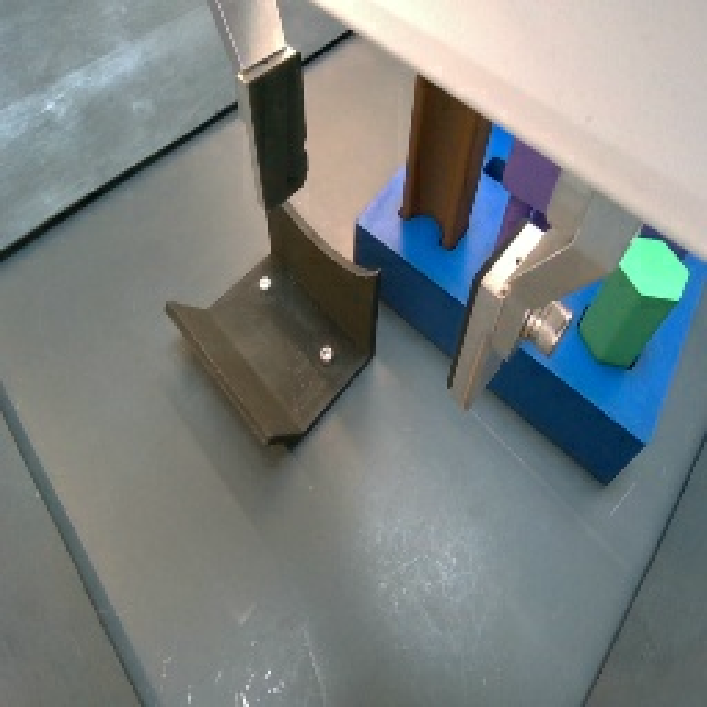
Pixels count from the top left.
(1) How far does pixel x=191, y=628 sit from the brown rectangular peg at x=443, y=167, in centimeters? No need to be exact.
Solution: about 28 centimetres
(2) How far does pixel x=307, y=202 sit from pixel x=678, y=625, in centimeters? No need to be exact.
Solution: about 37 centimetres
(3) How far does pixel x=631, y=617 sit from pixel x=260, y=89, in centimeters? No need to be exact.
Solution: about 29 centimetres
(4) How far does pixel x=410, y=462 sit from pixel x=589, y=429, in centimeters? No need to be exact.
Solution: about 12 centimetres
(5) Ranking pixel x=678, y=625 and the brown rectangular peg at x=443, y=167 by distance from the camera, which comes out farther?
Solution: the brown rectangular peg at x=443, y=167
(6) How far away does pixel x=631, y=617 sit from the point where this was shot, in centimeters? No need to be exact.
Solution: about 25 centimetres
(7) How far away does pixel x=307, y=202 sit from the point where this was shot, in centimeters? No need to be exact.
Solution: about 42 centimetres
